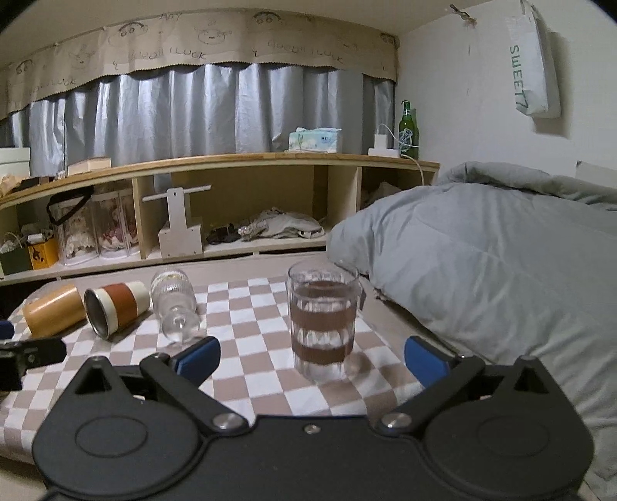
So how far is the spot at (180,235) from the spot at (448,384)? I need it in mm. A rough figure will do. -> 818mm
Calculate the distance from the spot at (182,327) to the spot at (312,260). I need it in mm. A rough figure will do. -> 520mm
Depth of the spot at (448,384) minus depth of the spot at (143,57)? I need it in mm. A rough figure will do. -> -648mm
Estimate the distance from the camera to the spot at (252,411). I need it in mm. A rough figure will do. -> 275mm
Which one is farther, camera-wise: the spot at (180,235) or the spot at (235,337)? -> the spot at (180,235)
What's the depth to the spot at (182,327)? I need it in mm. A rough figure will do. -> 371mm
